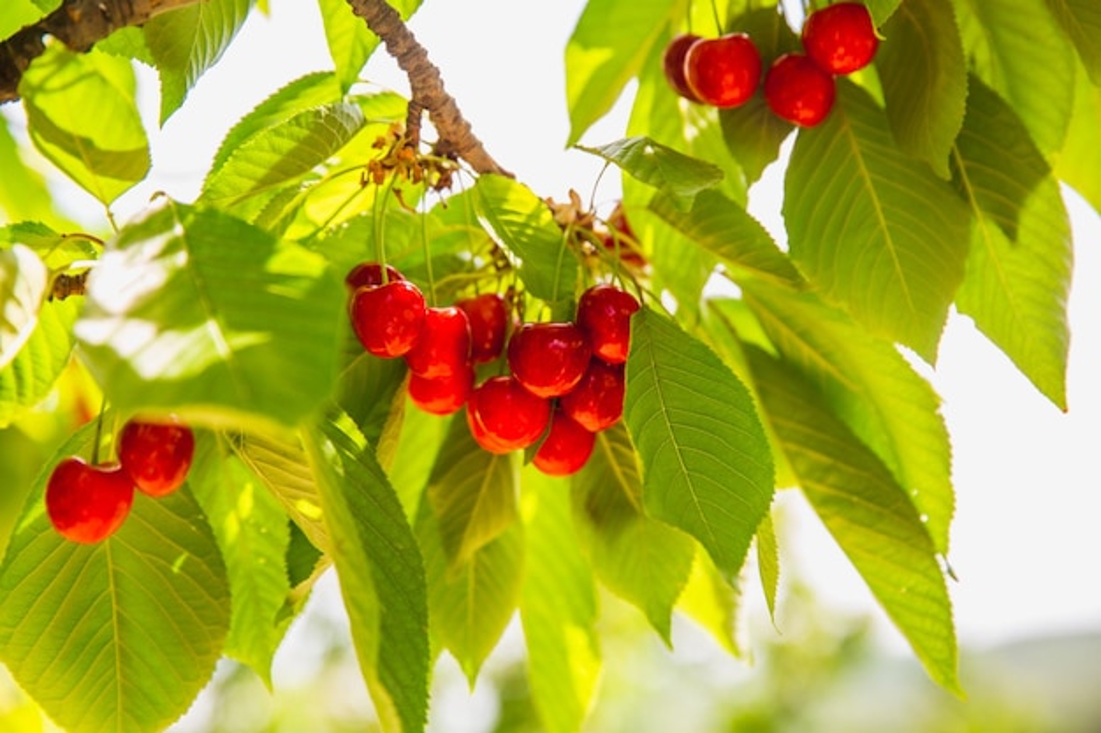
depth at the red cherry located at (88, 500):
47.1 cm
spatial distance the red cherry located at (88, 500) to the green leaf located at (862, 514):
24.3 cm
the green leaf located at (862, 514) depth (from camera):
57.7 cm
